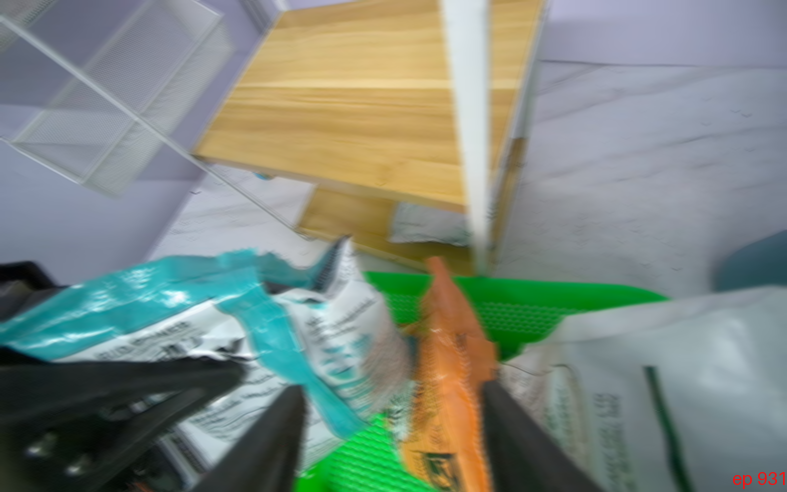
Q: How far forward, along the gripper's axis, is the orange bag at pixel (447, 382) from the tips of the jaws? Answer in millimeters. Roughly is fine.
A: 59 mm
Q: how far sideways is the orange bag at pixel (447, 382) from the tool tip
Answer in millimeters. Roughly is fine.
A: 37 mm to the right
